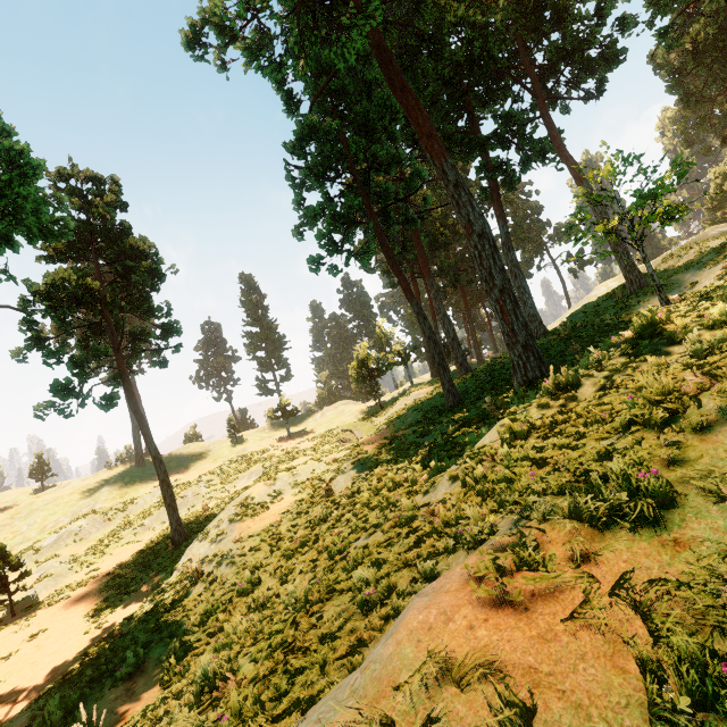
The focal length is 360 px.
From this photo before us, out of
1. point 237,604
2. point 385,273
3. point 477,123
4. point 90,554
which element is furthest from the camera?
point 385,273

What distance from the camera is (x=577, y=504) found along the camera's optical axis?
8.30ft

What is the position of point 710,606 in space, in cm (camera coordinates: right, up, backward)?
(156, -109, -163)

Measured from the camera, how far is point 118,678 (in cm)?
907

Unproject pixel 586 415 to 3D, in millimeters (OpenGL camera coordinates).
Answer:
(3689, -854, -6008)

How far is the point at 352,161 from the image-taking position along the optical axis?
2100 cm

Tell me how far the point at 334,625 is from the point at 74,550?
2995 cm

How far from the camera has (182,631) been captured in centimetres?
1021

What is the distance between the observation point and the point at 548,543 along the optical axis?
8.16 feet

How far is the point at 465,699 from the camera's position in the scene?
5.36ft

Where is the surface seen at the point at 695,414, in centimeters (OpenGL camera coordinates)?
(276, -42, -302)

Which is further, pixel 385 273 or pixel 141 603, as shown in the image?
pixel 385 273

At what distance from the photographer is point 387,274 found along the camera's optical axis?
133 feet

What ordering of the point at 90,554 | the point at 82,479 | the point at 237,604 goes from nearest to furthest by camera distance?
the point at 237,604 < the point at 90,554 < the point at 82,479

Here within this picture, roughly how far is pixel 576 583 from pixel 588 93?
3546cm

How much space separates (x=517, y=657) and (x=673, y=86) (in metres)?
55.9

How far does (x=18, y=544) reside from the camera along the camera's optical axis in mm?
29234

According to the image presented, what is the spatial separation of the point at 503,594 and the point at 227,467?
118 feet

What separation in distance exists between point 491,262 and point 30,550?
3580cm

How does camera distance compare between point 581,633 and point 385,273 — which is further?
point 385,273

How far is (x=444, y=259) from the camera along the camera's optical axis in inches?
1897

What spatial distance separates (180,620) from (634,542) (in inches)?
506

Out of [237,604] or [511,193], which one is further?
[511,193]
